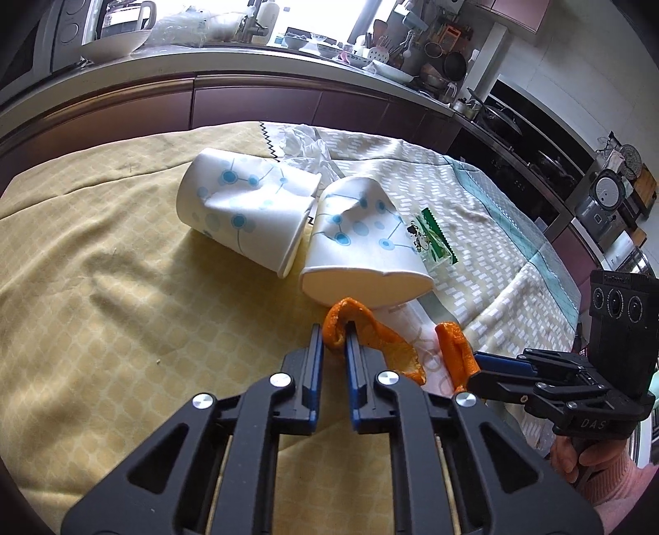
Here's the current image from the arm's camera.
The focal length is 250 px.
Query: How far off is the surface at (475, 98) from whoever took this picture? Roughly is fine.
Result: ~40 inches
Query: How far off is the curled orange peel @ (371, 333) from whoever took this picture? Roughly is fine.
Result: ~5 inches
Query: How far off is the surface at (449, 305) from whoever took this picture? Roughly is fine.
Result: ~8 inches
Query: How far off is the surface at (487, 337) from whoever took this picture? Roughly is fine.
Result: ~7 inches
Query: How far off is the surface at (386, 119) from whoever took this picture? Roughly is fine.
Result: ~32 inches
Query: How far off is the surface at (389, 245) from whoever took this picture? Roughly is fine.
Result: ~6 inches
